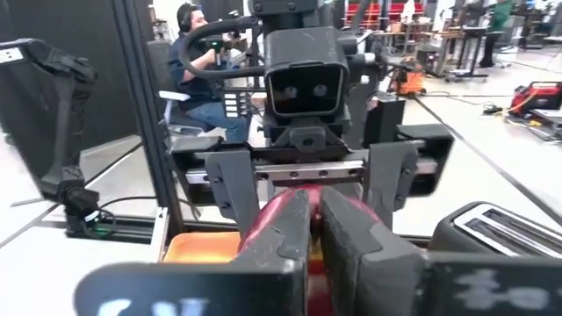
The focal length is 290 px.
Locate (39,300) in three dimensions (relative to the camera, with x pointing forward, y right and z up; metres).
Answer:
(0.528, -0.448, -0.269)

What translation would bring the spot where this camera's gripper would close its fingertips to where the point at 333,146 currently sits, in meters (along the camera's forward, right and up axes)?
(0.071, 0.023, 0.025)

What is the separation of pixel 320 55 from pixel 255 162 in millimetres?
74

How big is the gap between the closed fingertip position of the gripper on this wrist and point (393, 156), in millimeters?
82

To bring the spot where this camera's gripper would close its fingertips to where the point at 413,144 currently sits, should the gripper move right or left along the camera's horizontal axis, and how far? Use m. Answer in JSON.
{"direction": "right", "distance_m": 0.069}

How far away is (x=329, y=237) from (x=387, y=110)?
279.5cm

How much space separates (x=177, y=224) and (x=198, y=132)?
5.799ft

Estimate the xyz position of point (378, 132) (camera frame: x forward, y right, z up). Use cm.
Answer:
(275.0, 94.9, 23.7)

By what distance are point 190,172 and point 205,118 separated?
2129mm

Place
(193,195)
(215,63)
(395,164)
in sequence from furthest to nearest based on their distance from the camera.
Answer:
(215,63) > (193,195) > (395,164)

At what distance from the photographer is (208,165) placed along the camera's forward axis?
17.3cm

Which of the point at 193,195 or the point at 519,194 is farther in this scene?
the point at 519,194

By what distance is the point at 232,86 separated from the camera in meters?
1.994

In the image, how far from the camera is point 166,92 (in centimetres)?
218.7

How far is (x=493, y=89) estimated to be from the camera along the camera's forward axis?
4507 millimetres

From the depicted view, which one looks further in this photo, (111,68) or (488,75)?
(488,75)

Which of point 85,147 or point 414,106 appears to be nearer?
point 85,147

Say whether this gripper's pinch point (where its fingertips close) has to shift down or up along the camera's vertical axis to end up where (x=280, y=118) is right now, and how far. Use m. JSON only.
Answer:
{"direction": "up", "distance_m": 0.043}

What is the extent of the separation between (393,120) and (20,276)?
276.1 cm

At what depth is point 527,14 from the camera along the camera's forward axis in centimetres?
431.0

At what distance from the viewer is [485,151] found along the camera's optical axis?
2.939m

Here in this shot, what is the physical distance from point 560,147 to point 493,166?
0.986 meters

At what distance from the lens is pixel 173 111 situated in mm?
2254

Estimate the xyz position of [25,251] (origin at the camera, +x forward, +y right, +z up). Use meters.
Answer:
(0.643, -0.578, -0.216)

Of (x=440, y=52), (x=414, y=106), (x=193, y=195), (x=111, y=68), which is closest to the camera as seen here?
(x=193, y=195)

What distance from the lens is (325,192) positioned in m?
0.101

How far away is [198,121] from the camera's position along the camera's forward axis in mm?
2276
